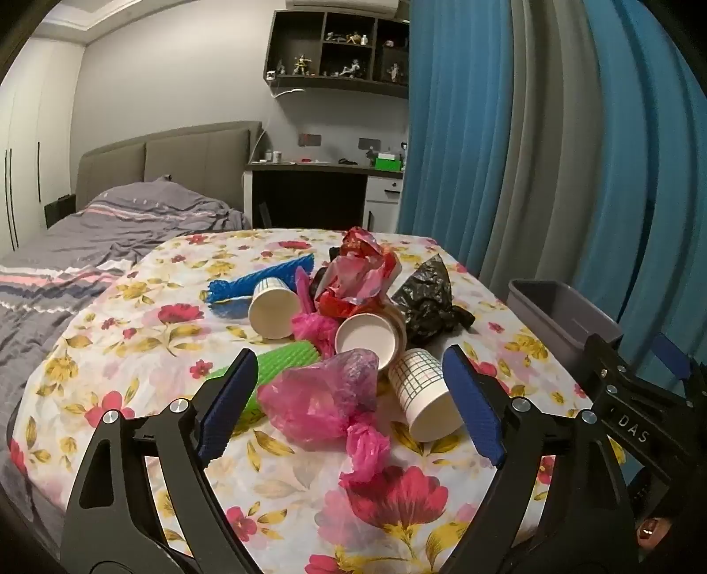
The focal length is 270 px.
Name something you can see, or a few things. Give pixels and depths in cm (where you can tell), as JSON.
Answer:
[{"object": "orange-printed paper cup", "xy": [369, 340], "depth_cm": 23.5}, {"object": "crumpled black plastic bag", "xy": [424, 300], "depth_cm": 39.7}, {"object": "green ribbed foam-net sleeve", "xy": [270, 375]}, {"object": "blue ribbed foam-net sleeve", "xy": [253, 278]}, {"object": "crumpled pink plastic bag", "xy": [327, 402], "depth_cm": 19.3}]

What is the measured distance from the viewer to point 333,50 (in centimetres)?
135.7

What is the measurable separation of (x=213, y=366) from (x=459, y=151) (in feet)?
3.385

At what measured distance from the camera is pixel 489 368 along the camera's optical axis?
31.2 cm

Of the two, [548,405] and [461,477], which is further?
[548,405]

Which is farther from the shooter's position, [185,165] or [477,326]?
[185,165]

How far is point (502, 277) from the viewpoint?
26.28 inches

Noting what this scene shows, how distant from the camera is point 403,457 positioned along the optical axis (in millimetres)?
201

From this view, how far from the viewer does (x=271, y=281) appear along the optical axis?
351 mm

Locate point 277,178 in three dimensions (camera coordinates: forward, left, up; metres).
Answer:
(1.691, 0.498, 0.699)

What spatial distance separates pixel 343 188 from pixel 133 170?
1700mm

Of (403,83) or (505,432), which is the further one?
(403,83)

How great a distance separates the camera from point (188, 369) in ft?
0.858

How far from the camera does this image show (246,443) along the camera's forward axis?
0.195 meters

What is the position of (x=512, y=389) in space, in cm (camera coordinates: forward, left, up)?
(27.6, -20.4, -13.6)

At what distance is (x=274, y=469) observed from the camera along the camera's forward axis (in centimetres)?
17.7

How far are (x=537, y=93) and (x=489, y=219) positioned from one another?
0.417 meters

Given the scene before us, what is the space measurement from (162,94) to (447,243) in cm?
242.8
